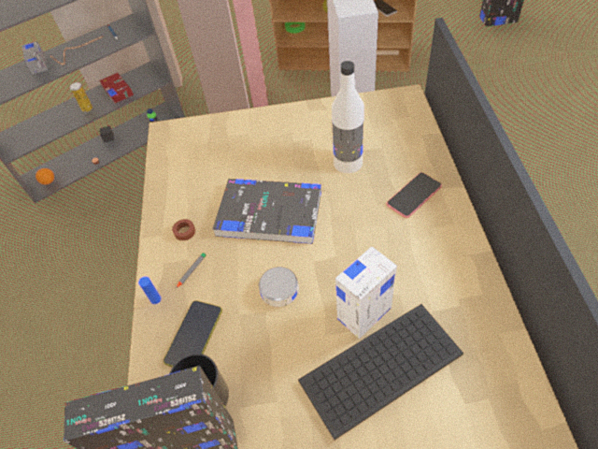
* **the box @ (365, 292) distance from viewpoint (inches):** 35.6
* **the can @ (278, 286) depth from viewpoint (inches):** 42.5
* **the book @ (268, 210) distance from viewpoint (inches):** 47.9
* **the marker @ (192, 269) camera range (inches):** 45.4
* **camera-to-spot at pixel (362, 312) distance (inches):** 37.3
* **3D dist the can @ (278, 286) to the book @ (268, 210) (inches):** 8.5
